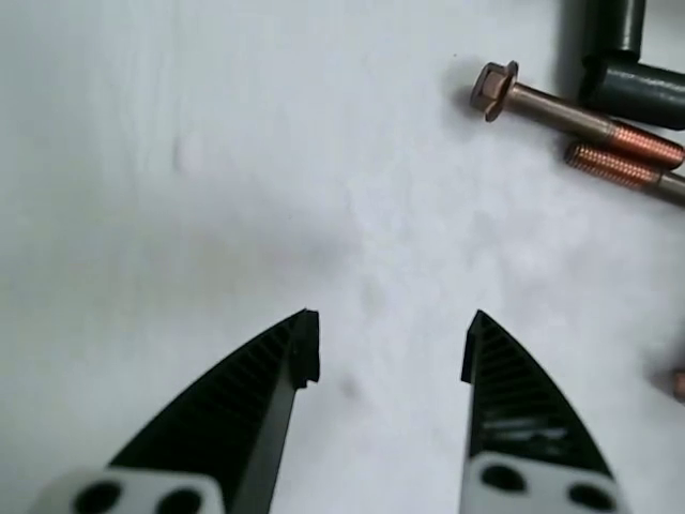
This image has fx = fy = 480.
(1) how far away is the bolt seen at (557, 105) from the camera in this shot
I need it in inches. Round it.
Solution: 6 inches
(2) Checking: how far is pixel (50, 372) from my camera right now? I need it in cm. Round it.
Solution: 18 centimetres
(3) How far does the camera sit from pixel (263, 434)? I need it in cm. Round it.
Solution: 9 centimetres
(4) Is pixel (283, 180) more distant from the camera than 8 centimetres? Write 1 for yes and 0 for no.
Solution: 1
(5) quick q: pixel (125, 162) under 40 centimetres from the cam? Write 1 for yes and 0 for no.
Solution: 1
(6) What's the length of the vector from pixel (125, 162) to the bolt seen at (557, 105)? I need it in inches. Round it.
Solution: 6 inches
